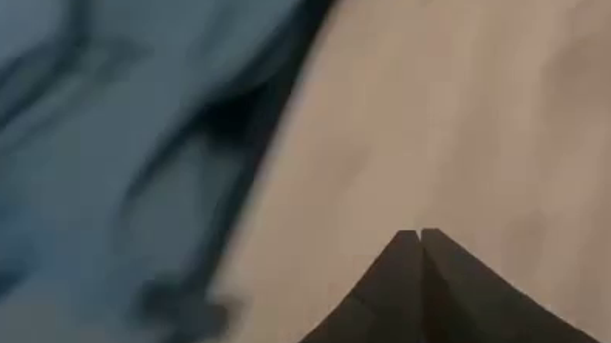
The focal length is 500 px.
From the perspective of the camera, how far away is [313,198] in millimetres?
297

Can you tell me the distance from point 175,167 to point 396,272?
1.759 feet

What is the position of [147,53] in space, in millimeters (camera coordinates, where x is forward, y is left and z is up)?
(629, 184, 141)

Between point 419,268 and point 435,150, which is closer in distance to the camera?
point 419,268

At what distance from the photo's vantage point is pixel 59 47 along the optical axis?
2.046 feet

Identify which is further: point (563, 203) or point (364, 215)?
point (364, 215)

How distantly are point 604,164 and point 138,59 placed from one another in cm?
53.5

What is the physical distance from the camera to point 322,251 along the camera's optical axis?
11.15 inches

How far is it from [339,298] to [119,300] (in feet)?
1.098

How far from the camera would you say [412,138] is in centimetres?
29.1

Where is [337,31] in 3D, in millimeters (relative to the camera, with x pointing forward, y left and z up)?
(338, -23, 94)

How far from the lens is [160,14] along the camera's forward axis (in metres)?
0.646

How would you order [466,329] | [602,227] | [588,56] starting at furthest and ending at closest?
[588,56] → [602,227] → [466,329]

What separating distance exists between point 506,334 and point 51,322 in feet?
1.937

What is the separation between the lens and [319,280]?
0.277m

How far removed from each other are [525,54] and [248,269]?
206 millimetres

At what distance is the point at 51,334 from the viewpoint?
1.833 ft

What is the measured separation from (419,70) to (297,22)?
0.096m

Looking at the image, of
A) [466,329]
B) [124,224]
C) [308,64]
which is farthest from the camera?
[124,224]

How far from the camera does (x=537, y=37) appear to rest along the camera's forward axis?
0.289m

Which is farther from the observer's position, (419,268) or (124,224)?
(124,224)

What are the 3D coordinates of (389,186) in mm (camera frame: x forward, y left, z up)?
(285, -48, -8)

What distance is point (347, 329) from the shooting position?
64 millimetres
